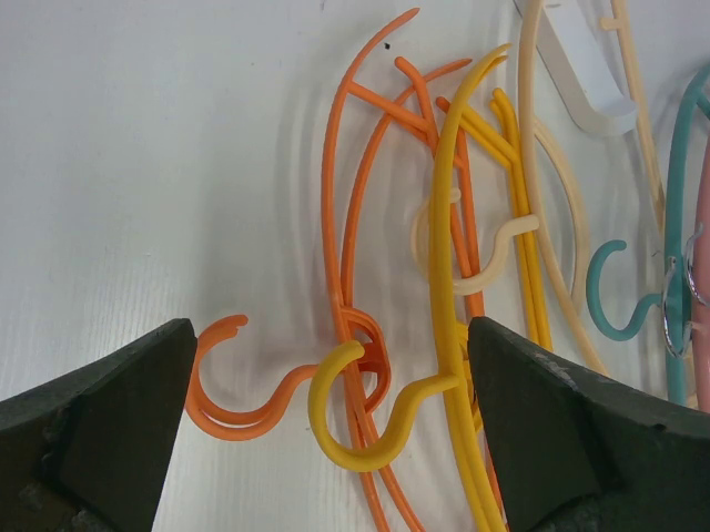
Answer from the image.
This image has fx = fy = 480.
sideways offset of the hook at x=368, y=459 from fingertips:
Right 17 millimetres
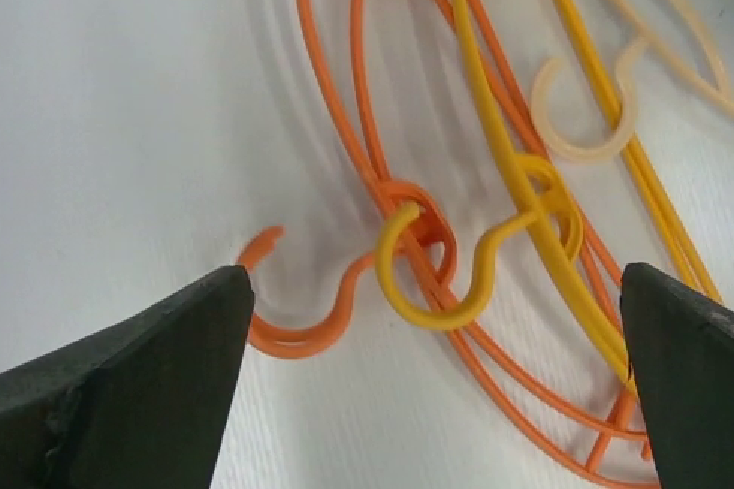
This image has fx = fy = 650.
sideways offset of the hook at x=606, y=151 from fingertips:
Right 99 millimetres
